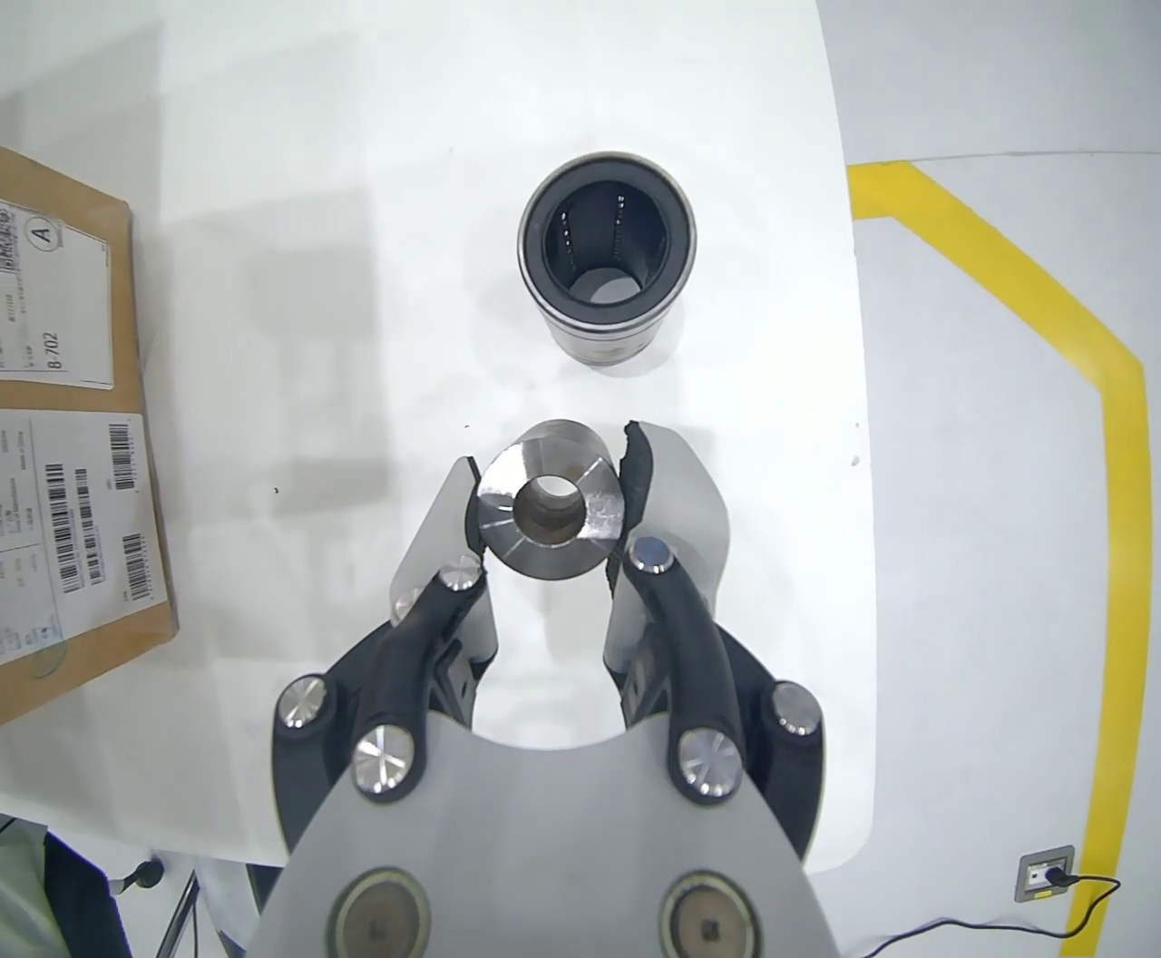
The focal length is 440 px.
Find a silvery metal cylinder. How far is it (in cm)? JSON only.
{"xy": [606, 244], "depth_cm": 16.4}
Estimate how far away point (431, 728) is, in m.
0.06
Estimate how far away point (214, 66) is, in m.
0.20
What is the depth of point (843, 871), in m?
0.78
